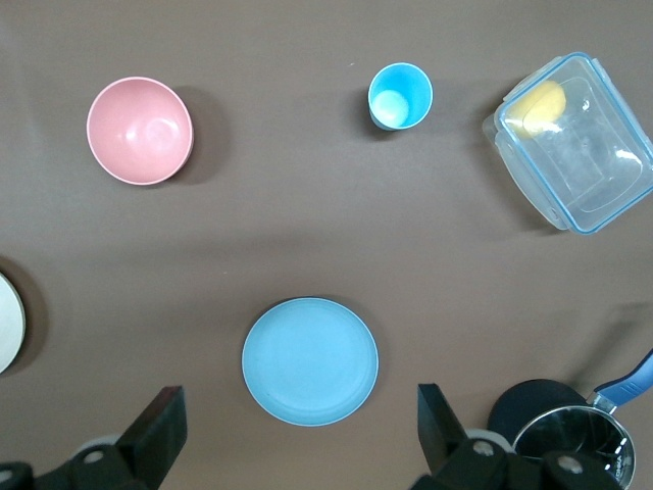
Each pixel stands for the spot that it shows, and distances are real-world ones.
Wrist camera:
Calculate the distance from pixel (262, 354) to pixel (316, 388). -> 9.8 centimetres.
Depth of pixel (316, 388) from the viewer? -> 60.4 centimetres.
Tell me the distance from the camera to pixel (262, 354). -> 59.5 centimetres.
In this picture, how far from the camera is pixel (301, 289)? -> 59.1 centimetres.
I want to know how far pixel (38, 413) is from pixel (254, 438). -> 34.2 centimetres.
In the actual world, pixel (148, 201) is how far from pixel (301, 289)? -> 25.8 centimetres.
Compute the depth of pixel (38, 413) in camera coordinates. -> 61.5 centimetres.
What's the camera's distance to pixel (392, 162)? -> 56.6 centimetres.
